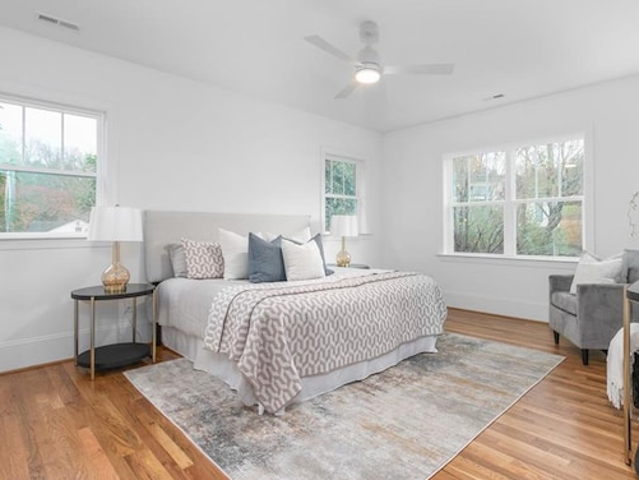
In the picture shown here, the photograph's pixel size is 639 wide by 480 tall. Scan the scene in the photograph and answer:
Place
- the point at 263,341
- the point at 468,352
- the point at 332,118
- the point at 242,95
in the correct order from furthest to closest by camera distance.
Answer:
the point at 332,118
the point at 242,95
the point at 468,352
the point at 263,341

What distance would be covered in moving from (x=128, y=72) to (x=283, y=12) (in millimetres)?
1798

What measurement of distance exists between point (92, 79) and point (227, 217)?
1.72 meters

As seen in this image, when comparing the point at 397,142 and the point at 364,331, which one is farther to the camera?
the point at 397,142

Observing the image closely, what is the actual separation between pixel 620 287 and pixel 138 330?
4.22 meters

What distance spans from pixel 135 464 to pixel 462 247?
4.59 m

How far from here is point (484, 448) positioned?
1.89m

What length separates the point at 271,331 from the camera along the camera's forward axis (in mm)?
2291

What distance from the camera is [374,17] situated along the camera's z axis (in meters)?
2.77

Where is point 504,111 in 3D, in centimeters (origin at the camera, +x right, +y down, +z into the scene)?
(232, -160, 465)

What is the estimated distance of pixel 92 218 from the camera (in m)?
3.13

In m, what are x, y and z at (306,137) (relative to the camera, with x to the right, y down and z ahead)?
(-0.16, -1.38, 5.17)

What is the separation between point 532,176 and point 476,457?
12.4 feet

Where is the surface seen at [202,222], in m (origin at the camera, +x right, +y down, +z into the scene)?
(-1.21, -0.18, 4.10)

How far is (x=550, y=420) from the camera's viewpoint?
2.14m

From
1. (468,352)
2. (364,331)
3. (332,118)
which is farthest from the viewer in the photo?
(332,118)

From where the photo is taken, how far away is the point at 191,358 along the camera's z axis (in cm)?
326

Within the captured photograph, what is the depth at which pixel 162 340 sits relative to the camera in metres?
3.76

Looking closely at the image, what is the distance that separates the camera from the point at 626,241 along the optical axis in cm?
373

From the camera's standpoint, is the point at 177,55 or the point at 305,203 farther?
the point at 305,203

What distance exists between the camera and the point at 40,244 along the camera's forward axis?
3.27 meters

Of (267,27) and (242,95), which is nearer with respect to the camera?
(267,27)

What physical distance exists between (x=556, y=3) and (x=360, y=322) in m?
2.58
